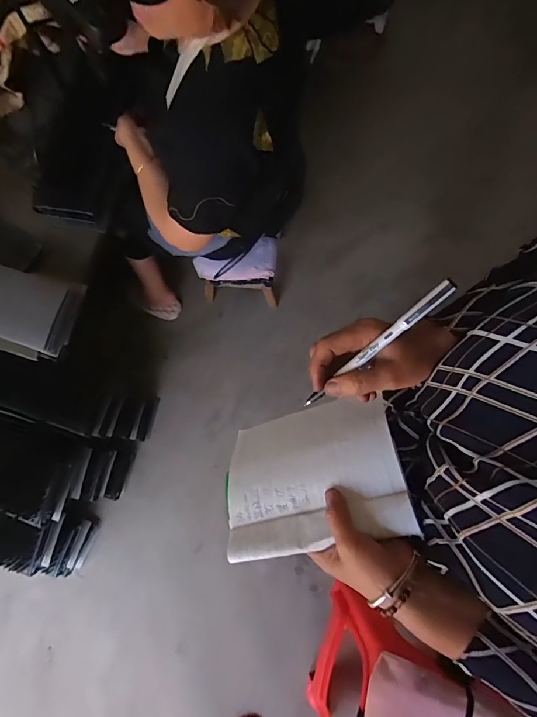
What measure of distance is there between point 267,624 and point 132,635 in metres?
0.47

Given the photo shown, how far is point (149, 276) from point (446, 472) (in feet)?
4.02

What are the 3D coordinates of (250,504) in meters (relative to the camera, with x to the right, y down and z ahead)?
(-0.022, 0.166, 0.448)

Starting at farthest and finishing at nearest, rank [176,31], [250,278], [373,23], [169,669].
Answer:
[373,23]
[169,669]
[250,278]
[176,31]

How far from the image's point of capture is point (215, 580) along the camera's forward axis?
134.9 cm

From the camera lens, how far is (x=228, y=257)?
1088mm

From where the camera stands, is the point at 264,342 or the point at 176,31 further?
the point at 264,342

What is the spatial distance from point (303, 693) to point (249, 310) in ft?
4.12

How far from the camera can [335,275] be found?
152.3cm

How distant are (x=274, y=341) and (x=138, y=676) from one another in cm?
124.1

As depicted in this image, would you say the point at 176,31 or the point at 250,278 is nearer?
the point at 176,31

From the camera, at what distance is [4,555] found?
954mm

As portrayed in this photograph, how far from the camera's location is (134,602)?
133.6 cm

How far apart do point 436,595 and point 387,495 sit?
89 millimetres

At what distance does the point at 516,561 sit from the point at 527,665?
13.2 centimetres

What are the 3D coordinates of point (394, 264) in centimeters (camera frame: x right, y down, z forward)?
(47.3, -35.5, 155.0)

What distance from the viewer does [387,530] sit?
378 mm

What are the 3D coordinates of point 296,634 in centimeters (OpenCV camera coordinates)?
(8.8, 89.2, 128.1)

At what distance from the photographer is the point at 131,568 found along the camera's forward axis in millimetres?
1340

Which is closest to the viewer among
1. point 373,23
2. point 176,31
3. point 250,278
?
point 176,31

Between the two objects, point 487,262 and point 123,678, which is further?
point 487,262

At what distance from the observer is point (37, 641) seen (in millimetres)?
1317

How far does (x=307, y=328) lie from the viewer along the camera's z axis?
1512 millimetres
